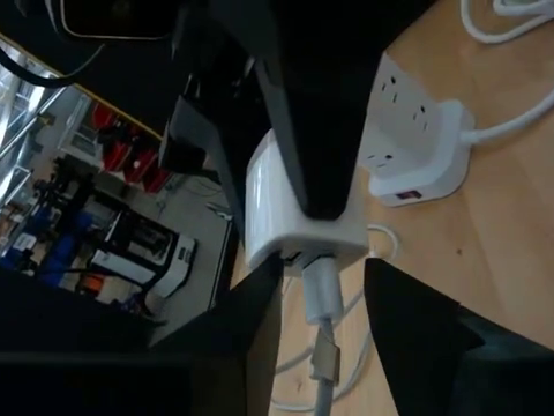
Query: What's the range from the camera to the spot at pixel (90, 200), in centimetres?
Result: It's about 297.5 cm away.
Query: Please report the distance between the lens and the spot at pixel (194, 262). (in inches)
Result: Looks like 128.5 in.
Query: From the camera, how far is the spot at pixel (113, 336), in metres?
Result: 3.000 m from the camera.
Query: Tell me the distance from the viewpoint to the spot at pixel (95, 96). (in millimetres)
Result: About 1339 mm from the camera.
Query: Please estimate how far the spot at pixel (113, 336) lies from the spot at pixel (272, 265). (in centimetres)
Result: The distance is about 333.7 cm.
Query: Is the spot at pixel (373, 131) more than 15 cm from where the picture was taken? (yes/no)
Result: yes
